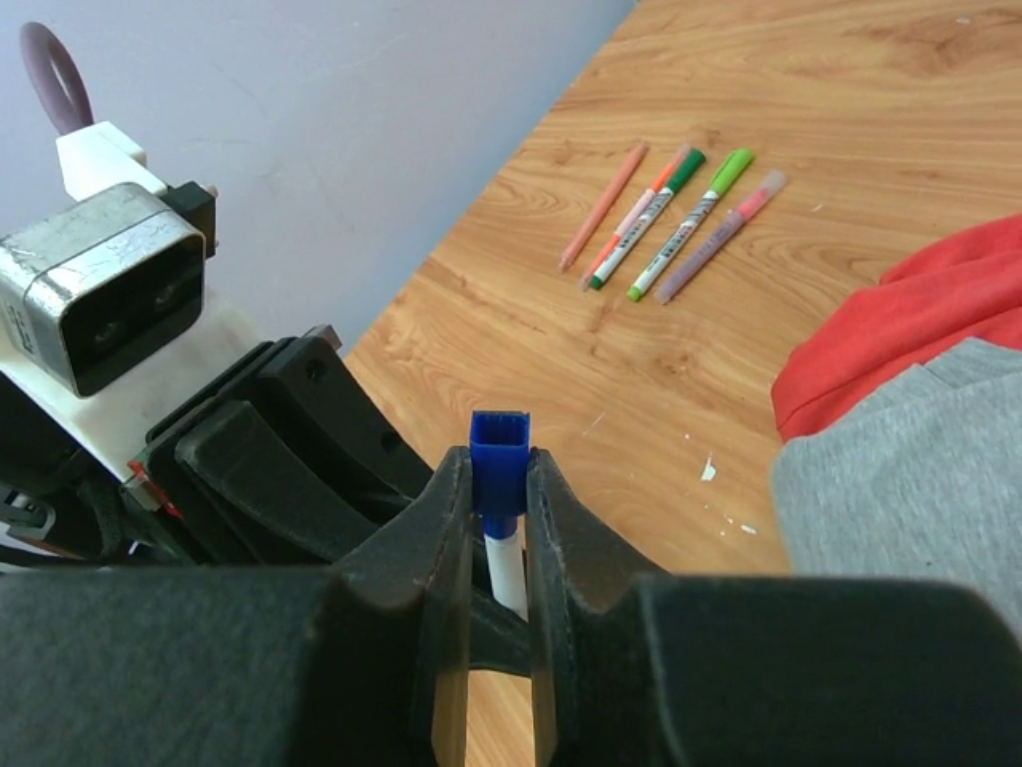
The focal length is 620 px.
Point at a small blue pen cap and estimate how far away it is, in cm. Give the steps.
Location: (499, 440)
Opposite edges: (499, 411), (499, 539)
Size in the image = 539 − 411 = 128 px
Actual size ≈ 3.0 cm
Distance from the camera = focal length × actual size / size in the image = 620 × 3.0 / 128 = 14.5 cm
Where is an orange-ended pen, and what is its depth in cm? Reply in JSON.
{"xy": [623, 176], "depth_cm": 55.0}
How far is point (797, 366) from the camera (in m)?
0.32
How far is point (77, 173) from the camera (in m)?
0.16
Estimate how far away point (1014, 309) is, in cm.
26.1
